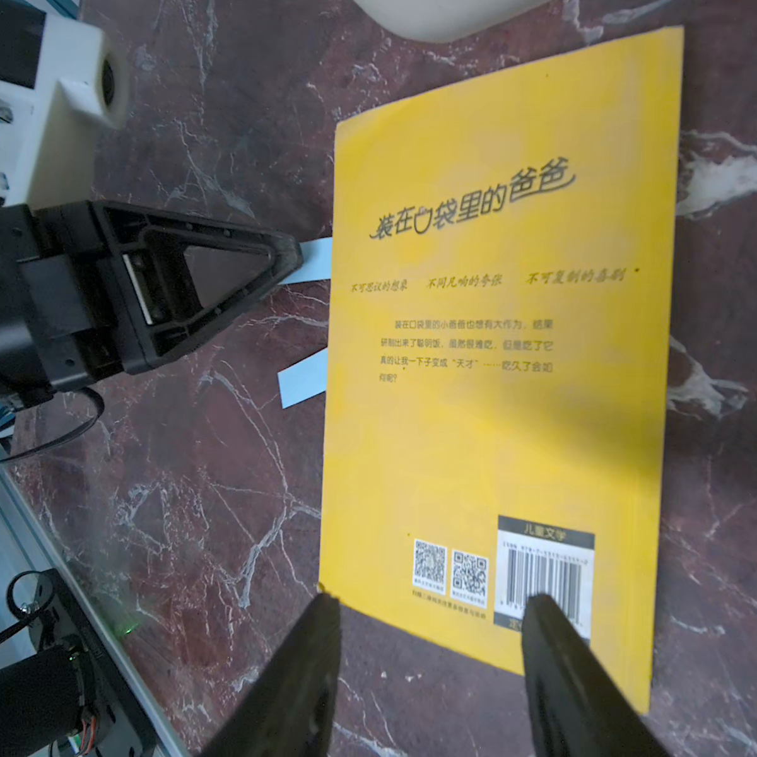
Input: Looking through the back of a transparency of this image, is the pale blue sticky note located at (302, 380) on the left or right of the yellow book located at (504, 182)?
Output: right
Input: If the pale blue sticky note located at (302, 380) were shoved straight away from the yellow book located at (504, 182), which way would it slide in the camera's view, left or right?
Output: left
